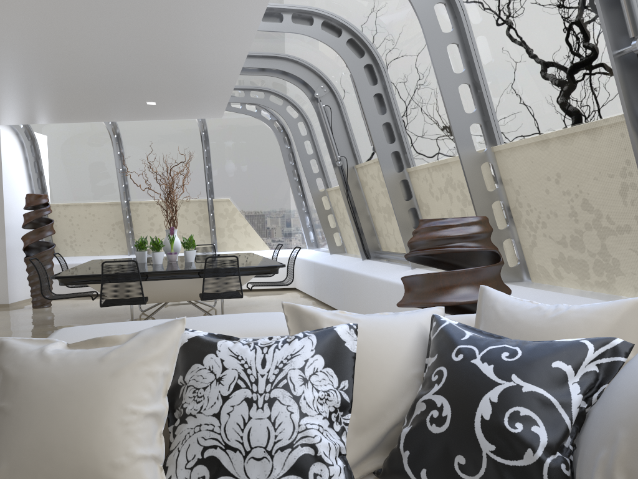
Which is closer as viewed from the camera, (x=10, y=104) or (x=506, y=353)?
(x=506, y=353)

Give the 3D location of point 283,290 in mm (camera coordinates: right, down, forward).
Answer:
(-658, 933, 10155)

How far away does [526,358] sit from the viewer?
4.80ft

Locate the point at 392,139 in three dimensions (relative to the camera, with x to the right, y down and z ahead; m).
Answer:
(0.74, -1.01, 5.59)

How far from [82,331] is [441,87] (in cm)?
295

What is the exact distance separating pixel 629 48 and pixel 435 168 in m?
2.53

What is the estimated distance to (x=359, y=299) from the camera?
21.2ft

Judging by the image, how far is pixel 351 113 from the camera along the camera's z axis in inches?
262

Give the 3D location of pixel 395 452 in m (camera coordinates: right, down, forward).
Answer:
(0.22, 0.60, 1.55)

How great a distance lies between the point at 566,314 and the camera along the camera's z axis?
5.63ft

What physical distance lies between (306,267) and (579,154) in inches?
242

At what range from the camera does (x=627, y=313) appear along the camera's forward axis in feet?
5.39

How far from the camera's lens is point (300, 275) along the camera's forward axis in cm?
954

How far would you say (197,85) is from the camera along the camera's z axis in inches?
259

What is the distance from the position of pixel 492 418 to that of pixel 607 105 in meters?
2.29

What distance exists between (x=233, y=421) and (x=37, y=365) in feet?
1.80

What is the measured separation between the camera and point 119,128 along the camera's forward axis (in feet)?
31.9

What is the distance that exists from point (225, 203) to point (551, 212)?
24.2 ft

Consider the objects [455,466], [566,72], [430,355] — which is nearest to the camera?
[455,466]

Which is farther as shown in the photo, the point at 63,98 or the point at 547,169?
the point at 63,98

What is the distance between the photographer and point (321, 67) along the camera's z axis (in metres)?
6.61

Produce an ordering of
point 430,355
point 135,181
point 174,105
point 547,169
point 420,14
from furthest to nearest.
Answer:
1. point 135,181
2. point 174,105
3. point 420,14
4. point 547,169
5. point 430,355

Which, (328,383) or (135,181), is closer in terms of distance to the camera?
(328,383)
